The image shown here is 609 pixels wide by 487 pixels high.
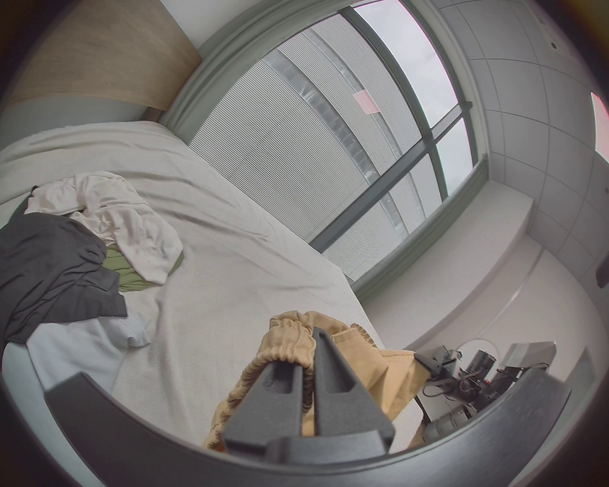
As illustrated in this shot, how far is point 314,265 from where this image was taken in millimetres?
1065

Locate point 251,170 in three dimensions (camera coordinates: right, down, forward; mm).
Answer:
(-373, -520, 1082)

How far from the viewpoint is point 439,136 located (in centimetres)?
114.5

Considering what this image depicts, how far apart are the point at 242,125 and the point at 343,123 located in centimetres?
72.9

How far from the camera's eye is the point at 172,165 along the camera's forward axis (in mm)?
524

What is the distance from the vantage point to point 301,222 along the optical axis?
141.7 centimetres

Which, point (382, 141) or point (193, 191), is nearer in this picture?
point (193, 191)

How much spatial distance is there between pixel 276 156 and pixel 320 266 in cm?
85.3

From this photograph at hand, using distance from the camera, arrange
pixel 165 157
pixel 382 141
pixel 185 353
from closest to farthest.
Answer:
pixel 185 353
pixel 165 157
pixel 382 141

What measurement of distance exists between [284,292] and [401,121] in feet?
5.459

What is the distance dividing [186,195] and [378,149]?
1451 mm

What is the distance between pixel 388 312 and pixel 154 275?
6.936 ft

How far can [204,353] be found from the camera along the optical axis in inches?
9.10

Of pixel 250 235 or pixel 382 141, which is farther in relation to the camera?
pixel 382 141

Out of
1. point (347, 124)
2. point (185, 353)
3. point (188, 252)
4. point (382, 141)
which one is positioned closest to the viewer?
point (185, 353)

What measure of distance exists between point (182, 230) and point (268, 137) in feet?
3.046

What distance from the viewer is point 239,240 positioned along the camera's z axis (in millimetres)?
586

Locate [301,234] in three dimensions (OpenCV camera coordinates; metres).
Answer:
(-0.021, -0.082, 1.493)

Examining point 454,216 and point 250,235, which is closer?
point 250,235

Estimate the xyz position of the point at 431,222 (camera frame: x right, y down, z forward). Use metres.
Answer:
(1.437, -0.241, 1.562)

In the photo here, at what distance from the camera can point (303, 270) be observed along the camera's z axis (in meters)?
0.866

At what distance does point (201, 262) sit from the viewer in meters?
0.376

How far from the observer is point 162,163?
47.6cm
